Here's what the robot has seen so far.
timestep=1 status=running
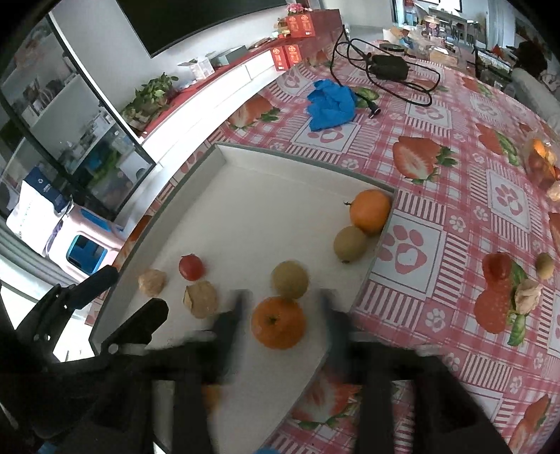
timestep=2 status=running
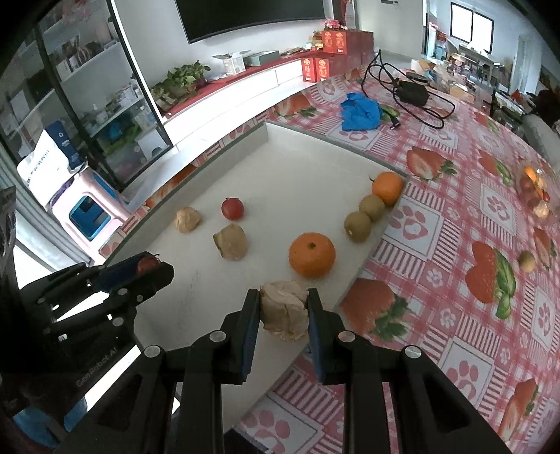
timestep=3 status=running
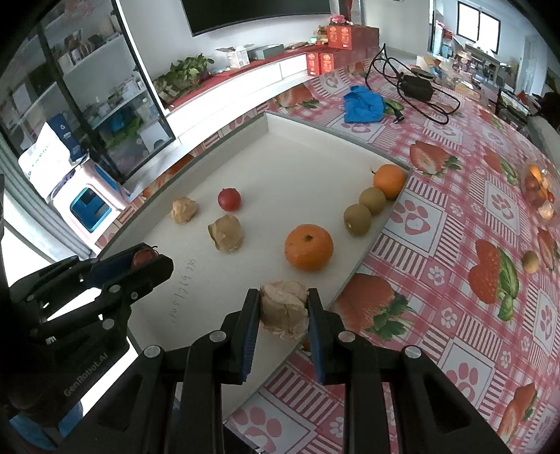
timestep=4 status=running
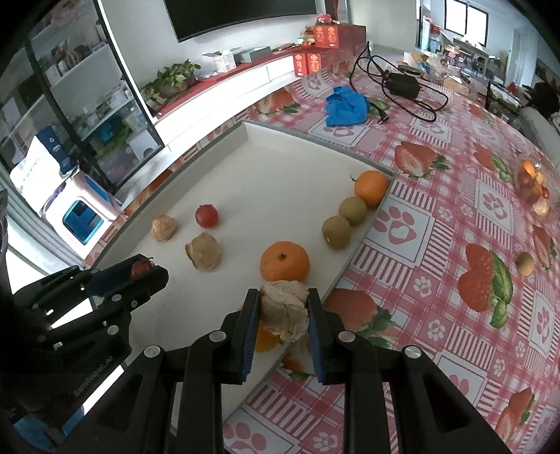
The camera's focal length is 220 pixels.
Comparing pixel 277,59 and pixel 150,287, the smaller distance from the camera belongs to pixel 150,287.
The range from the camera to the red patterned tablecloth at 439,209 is 19.2 centimetres.
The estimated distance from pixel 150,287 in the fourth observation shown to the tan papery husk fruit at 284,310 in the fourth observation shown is 9.8 centimetres.
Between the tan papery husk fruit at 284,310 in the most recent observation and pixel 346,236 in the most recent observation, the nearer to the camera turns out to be the tan papery husk fruit at 284,310 in the most recent observation.
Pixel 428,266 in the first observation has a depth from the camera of 14.8 centimetres.
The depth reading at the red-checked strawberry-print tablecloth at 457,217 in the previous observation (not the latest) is 18.4 centimetres.
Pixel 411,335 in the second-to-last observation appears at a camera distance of 13.4 centimetres.
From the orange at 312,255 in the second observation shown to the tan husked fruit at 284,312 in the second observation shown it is 6.7 centimetres.
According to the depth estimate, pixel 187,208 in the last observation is 23.6 centimetres from the camera.
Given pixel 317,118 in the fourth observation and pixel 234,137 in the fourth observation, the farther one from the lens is pixel 317,118 in the fourth observation.
